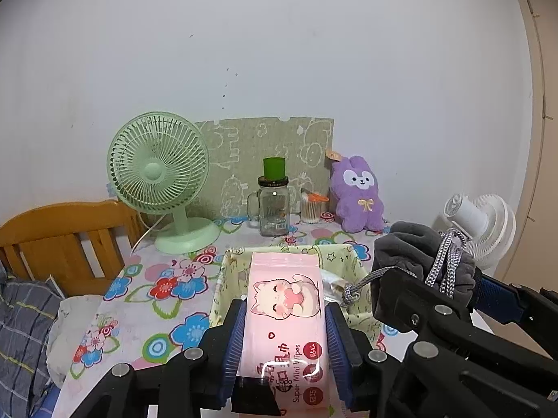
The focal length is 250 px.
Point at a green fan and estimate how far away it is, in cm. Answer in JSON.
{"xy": [158, 158], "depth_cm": 39.9}
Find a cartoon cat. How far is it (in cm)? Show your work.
Pixel: (279, 299)
Opposite edges: (255, 300), (318, 294)
Span in the image = sqrt((318 - 255)^2 + (300 - 294)^2) = 63 px
Real span: about 3.2 cm
Distance from the camera = focal length * real span / span in the image = 250 * 3.2 / 63 = 12.7 cm
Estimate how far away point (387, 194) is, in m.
0.763
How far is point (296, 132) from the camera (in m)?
0.635
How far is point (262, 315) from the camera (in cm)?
11.6
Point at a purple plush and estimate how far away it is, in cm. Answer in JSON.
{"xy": [353, 183], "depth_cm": 62.2}
